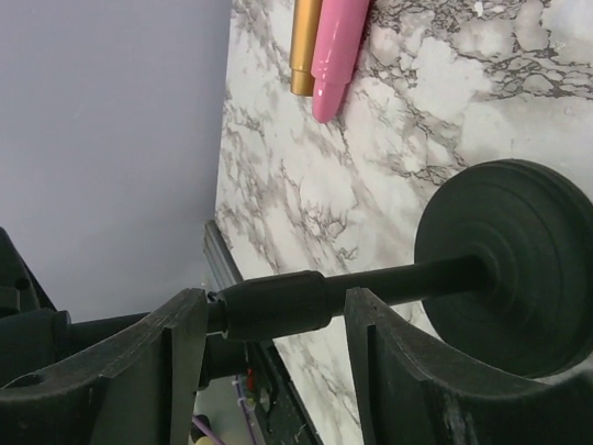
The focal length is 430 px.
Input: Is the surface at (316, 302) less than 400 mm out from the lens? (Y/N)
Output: Y
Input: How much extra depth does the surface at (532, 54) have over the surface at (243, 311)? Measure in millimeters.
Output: 48
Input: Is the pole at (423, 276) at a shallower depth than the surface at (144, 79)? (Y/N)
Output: Y
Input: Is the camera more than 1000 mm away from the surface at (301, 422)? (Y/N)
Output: N
